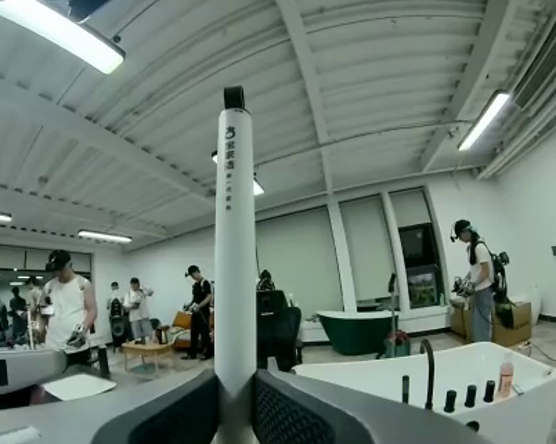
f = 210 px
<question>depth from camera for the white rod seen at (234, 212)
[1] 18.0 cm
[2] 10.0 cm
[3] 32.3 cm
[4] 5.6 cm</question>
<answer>2</answer>
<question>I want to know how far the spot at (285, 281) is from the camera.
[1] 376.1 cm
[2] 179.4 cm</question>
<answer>1</answer>
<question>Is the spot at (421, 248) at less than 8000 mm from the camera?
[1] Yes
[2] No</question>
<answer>1</answer>
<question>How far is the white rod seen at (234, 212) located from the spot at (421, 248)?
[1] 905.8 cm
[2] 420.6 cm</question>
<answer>2</answer>
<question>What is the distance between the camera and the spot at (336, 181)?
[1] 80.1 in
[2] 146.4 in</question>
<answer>2</answer>
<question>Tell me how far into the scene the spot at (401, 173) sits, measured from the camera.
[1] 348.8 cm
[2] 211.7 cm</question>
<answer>1</answer>
